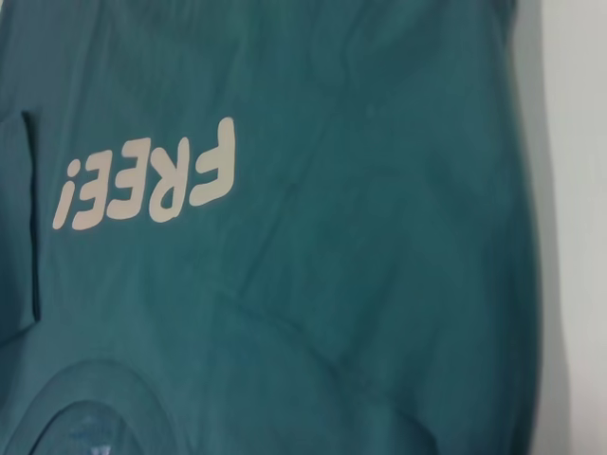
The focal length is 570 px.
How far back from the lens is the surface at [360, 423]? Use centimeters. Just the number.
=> 22.8
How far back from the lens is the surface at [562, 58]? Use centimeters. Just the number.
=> 22.2
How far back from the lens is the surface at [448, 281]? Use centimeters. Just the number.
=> 22.0
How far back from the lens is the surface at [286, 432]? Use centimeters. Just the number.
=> 24.9
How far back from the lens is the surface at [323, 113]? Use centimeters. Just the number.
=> 28.5
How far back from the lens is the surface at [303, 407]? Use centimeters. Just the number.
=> 24.7
